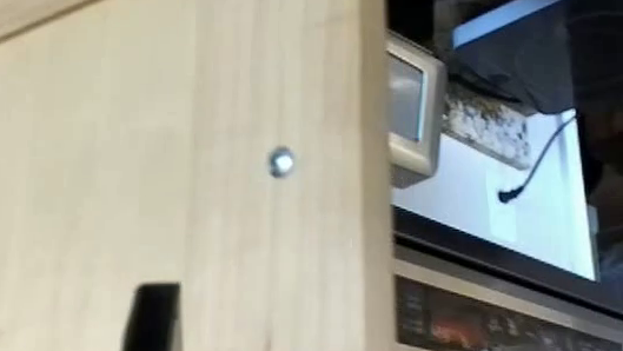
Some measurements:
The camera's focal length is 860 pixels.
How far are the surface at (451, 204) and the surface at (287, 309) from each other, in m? Just about 1.59 metres.
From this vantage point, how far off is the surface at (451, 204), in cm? 178 centimetres, roughly.
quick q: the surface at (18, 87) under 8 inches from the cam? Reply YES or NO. NO
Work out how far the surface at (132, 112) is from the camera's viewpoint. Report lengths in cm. Estimated at 28 centimetres.
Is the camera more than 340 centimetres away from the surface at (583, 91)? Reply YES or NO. NO
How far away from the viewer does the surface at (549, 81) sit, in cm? Its depth is about 173 centimetres.
